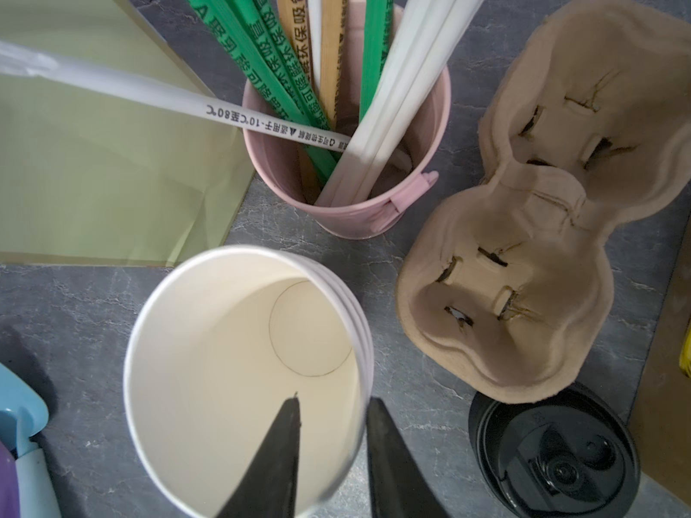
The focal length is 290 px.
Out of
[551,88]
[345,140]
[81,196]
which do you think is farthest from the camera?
[551,88]

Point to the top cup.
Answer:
[227,358]

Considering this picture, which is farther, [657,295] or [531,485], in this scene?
[657,295]

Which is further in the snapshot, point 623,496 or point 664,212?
point 664,212

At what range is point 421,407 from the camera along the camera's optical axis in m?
0.231

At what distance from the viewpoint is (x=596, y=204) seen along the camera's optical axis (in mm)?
172

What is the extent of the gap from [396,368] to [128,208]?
0.206 m

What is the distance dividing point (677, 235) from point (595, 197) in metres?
0.096

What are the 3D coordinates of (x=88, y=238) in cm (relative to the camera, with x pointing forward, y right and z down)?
(13.3, -12.3, -0.9)

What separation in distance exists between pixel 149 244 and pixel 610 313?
1.039 feet

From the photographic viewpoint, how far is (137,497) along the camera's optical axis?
25.2 centimetres

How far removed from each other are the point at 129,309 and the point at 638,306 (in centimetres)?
41.0

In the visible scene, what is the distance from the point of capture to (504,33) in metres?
0.231

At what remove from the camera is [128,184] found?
0.458ft

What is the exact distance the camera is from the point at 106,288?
263 millimetres

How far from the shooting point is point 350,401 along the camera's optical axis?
0.150m

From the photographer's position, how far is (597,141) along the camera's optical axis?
198 mm

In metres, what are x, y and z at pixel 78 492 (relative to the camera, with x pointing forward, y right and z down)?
(0.258, -0.242, 0.198)

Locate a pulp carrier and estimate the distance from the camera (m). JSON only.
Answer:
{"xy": [541, 270], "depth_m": 0.195}
